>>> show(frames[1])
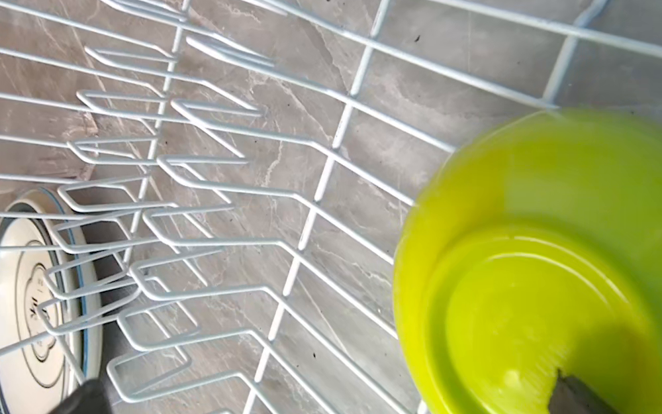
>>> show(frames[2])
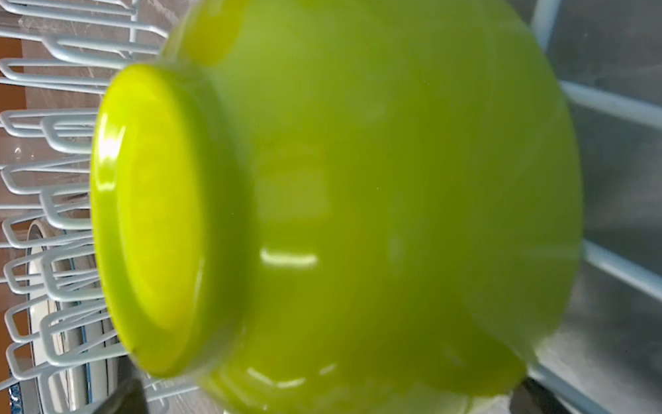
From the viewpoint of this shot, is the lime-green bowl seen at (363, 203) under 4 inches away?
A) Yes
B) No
A)
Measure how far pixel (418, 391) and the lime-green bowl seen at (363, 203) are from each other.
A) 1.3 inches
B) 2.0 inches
A)
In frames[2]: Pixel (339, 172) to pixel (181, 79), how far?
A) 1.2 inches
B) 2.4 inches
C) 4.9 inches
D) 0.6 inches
A)
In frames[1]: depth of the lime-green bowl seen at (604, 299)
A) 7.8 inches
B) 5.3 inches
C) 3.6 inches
C)
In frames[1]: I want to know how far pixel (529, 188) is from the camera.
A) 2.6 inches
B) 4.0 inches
B)
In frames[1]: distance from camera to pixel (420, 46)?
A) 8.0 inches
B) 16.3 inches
A)
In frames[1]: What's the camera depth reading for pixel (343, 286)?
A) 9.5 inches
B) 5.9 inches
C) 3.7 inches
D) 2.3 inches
A)
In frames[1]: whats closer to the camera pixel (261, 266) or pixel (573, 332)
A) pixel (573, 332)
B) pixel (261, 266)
A)
